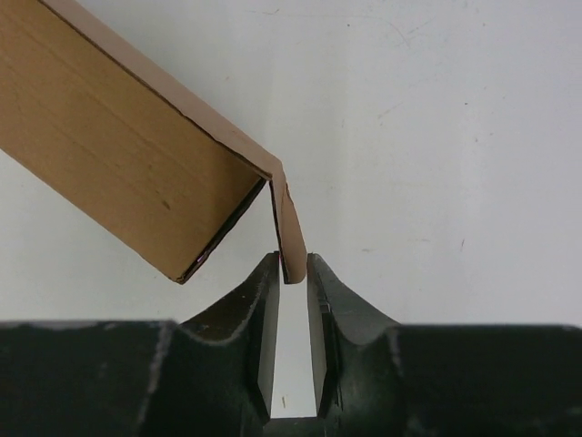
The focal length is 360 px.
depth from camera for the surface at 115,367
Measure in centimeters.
3.1 centimeters.
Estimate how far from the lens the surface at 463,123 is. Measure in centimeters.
37.0 centimeters.
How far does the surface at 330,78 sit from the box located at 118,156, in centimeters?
25.3 centimeters.
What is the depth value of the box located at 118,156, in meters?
0.157 meters.
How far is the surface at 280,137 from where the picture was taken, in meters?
0.345 meters.
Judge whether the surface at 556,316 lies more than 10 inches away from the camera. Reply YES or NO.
YES.
